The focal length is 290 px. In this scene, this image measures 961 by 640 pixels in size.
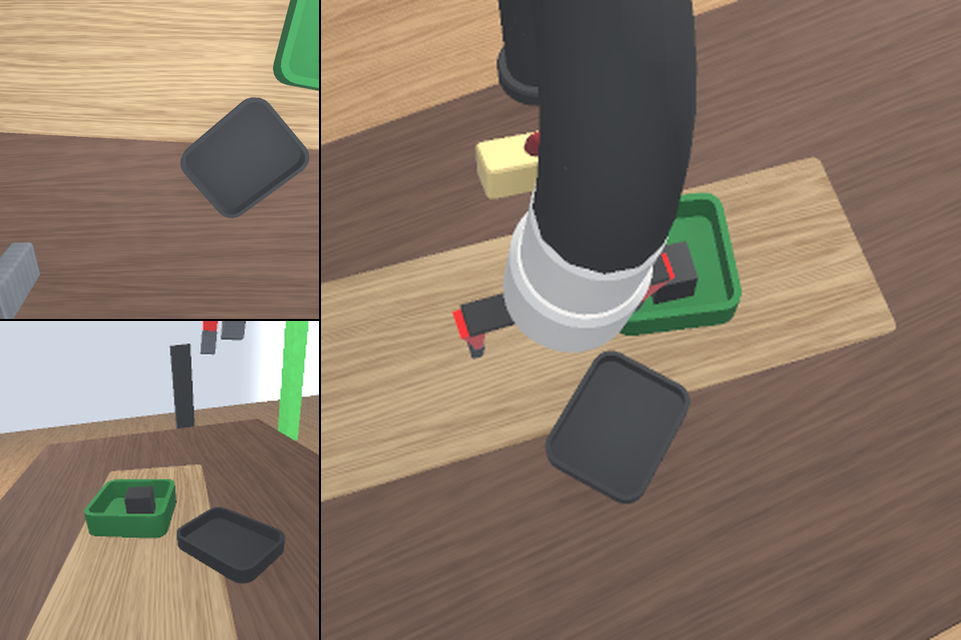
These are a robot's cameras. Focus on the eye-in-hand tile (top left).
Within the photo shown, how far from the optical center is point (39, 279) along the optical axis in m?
0.45

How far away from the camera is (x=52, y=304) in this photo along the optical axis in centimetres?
45.2

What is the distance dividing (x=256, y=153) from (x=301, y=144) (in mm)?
52

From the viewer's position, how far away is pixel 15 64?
375 mm

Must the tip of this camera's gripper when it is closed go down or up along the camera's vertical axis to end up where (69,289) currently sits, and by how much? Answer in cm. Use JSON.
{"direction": "down", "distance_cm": 16.0}

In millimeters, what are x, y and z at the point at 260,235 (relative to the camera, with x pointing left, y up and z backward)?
(-132, -99, -369)

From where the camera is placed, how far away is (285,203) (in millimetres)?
354

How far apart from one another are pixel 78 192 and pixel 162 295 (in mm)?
191

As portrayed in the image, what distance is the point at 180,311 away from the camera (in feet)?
1.36

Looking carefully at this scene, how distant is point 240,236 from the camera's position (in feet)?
1.23

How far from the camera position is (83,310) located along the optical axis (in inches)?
17.51

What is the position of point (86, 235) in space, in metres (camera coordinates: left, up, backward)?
(0.104, -0.108, -0.414)

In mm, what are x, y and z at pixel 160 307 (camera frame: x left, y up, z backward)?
(-3, -215, -419)

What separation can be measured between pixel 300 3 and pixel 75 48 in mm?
254

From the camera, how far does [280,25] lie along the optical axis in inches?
12.24

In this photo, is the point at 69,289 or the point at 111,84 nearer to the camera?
the point at 111,84

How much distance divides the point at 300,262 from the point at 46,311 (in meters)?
0.39

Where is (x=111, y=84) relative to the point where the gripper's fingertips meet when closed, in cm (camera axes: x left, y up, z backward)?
(6.7, 12.8, -25.4)

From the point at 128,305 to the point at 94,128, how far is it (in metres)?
0.27

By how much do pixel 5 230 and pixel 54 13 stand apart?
1.017 ft

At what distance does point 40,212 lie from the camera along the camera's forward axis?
41.9 cm
